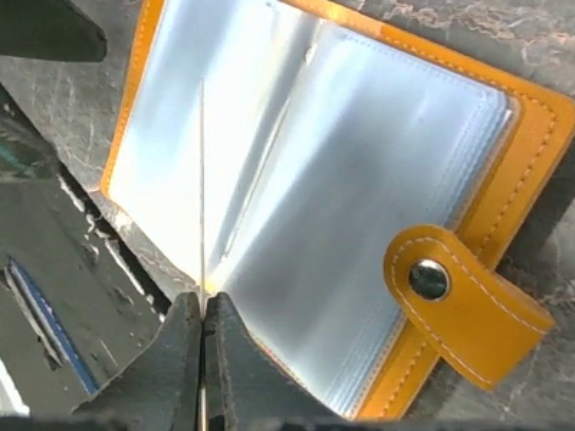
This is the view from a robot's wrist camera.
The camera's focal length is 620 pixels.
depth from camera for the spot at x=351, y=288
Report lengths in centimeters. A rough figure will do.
17 centimeters

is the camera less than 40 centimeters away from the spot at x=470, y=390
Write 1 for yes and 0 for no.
1

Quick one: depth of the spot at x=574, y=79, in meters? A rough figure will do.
0.15 meters

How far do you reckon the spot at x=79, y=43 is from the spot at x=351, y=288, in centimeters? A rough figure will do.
16 centimeters

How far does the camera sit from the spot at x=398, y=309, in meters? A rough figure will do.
0.16 meters

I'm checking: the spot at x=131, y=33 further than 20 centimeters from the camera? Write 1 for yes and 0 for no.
1

